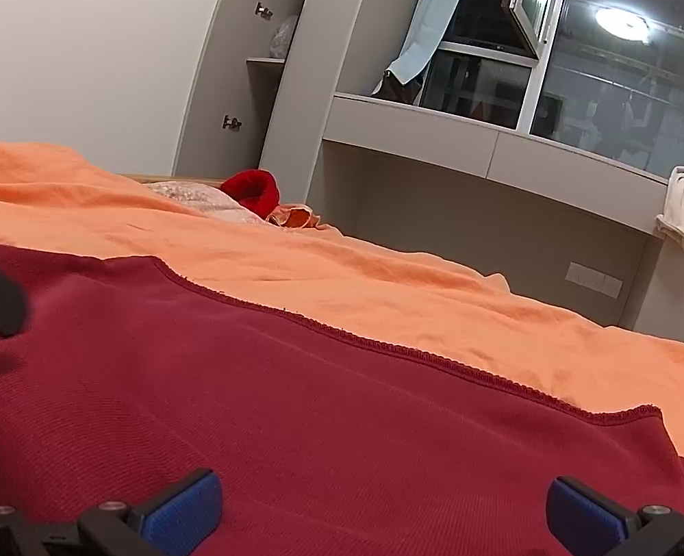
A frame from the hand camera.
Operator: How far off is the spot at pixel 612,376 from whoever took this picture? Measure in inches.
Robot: about 16.0 inches
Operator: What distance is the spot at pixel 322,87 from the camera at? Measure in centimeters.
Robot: about 200.5 centimeters
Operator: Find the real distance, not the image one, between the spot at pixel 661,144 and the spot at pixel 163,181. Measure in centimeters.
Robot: about 222.8 centimeters
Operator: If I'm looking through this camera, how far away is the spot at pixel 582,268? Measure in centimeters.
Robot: about 203.9 centimeters
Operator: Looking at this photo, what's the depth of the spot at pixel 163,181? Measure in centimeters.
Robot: about 112.7 centimeters
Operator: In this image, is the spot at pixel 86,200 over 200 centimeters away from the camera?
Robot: no
